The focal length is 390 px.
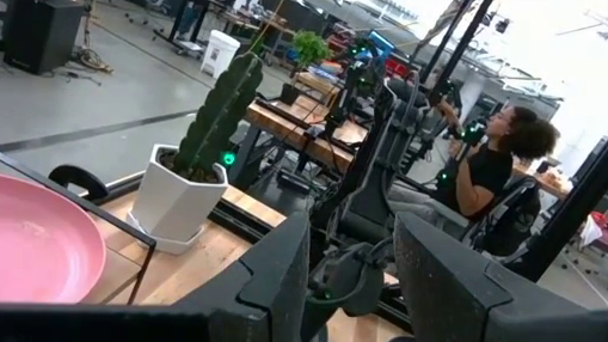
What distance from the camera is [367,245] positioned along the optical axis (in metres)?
0.485

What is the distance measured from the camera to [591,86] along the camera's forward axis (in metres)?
4.395

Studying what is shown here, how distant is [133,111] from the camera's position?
3557mm

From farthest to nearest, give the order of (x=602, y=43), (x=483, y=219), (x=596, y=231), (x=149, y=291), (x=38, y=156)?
(x=596, y=231) > (x=602, y=43) > (x=38, y=156) > (x=483, y=219) > (x=149, y=291)

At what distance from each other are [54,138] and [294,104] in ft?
5.388

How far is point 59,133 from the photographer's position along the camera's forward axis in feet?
8.929

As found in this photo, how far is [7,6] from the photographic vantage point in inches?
129.31

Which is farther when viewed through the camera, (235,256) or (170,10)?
(170,10)

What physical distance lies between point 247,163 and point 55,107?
1.796 meters

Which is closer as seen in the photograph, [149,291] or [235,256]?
[149,291]

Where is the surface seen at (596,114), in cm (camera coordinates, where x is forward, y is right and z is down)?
(437.9, 347.3, -67.2)

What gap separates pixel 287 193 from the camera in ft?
9.869

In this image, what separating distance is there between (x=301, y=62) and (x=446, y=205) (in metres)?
1.194

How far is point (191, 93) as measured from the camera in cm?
480.2

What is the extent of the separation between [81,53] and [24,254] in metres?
4.448

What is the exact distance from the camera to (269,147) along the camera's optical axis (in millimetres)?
2520

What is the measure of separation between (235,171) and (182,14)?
444.2cm

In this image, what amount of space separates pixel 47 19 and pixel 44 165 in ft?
5.405

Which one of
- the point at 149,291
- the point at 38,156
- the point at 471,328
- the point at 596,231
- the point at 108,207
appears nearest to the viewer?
the point at 471,328

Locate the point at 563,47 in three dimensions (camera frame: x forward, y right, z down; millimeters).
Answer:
(4449, 3123, -1488)

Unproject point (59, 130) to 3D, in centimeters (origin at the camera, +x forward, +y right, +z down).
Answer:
(273.8, -169.6, -27.9)

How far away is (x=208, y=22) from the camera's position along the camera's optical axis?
18.853 ft

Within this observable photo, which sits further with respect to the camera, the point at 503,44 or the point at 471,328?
the point at 503,44
